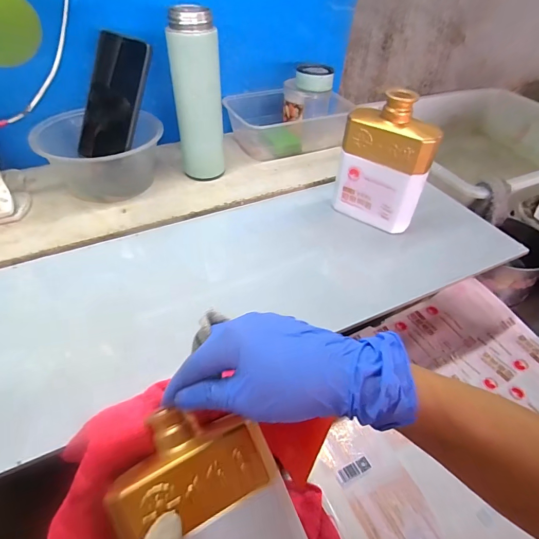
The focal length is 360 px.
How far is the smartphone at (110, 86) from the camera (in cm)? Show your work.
Edges: (126, 36), (103, 157)
Actual span across the view ≈ 15.7 cm
Span in pixels = √((126 - 103)² + (157 - 36)²) = 123 px
Distance from the camera = focal length × actual span / span in pixels = 360 × 15.7 / 123 = 46.0 cm
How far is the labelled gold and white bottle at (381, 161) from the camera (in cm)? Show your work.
Edges: (408, 89), (360, 221)
Actual span across the view ≈ 17.9 cm
Span in pixels = √((408 - 360)² + (221 - 89)²) = 140 px
Distance from the camera = focal length × actual span / span in pixels = 360 × 17.9 / 140 = 46.0 cm
